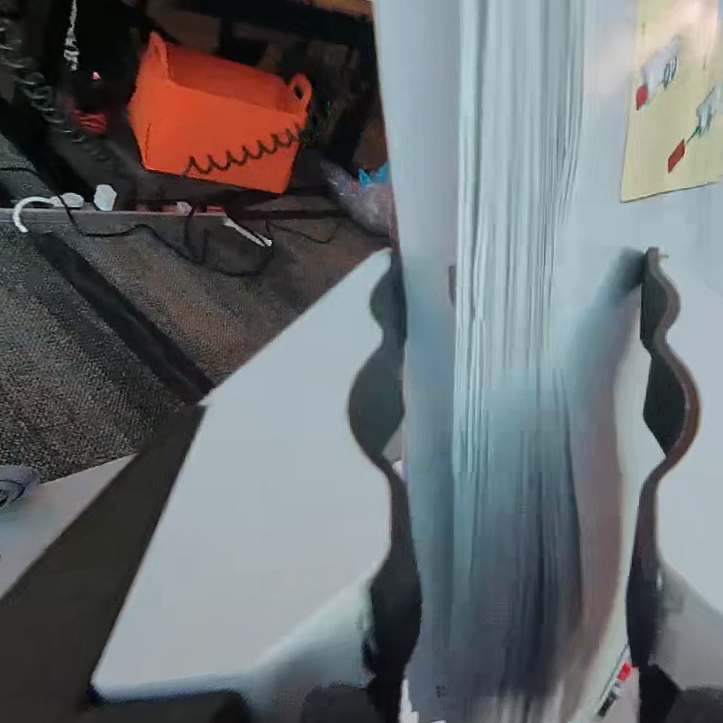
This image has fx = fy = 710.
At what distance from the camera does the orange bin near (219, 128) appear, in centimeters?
199.7 cm.

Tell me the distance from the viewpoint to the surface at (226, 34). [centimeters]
The depth is 215.1 cm.

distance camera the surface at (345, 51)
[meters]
Around 2.409 m.

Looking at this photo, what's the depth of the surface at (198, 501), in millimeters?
Its depth is about 86 mm.

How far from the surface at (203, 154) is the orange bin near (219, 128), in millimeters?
The distance is about 84 mm.

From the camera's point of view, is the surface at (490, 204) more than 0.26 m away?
no

